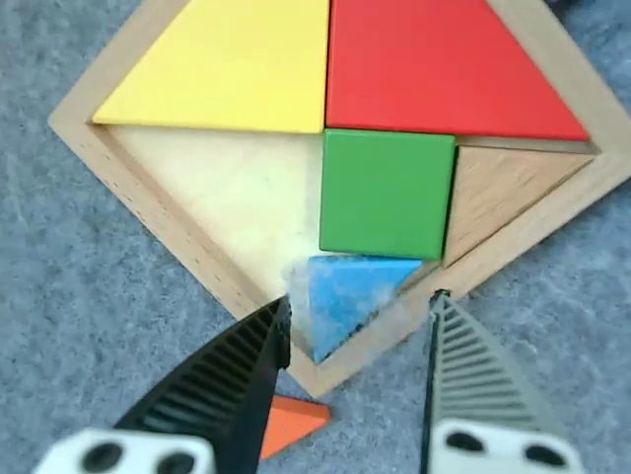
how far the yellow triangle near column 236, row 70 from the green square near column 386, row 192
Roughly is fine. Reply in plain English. Around 5 cm.
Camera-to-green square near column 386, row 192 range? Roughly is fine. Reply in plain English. I'd estimate 12 cm.
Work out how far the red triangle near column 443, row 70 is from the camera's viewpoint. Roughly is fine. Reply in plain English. 11 cm or so.
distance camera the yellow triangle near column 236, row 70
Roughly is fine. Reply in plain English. 12 cm, roughly.
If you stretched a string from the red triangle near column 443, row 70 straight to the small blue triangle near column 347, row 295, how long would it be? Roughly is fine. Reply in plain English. I'd say 6 cm.
